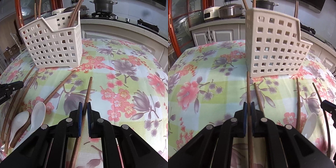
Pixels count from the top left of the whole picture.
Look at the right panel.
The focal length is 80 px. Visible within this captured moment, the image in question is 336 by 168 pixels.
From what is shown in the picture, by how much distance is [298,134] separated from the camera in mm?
53

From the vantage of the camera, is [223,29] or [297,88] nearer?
[297,88]

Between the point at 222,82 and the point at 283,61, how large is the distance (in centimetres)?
14.8

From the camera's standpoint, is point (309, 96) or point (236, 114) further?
point (309, 96)

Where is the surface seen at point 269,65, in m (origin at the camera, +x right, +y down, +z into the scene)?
(0.037, -0.039, 0.168)

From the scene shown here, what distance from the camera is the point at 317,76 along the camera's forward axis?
0.230 m

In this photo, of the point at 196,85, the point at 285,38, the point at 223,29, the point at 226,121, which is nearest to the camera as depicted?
the point at 226,121

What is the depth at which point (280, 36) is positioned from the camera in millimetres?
114

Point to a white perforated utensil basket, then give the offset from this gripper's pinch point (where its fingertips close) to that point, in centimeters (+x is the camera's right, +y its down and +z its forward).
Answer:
[275, 49], offset (5.0, -10.3, 0.8)

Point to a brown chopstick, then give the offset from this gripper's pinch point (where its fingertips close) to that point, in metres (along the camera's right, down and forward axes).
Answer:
[248,88], offset (-0.001, -0.029, 0.027)

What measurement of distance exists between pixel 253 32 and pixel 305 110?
0.614 ft

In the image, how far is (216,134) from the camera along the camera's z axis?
6.2 cm

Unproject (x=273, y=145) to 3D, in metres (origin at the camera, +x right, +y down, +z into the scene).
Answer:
(0.017, 0.046, 0.045)

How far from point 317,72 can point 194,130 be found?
428mm

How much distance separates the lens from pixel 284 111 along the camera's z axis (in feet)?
0.467

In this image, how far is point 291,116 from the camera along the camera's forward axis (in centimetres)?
13.7

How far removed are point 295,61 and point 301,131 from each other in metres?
0.157

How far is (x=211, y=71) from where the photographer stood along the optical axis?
7.90 inches

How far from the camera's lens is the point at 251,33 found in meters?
0.109

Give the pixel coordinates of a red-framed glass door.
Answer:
(172,32)
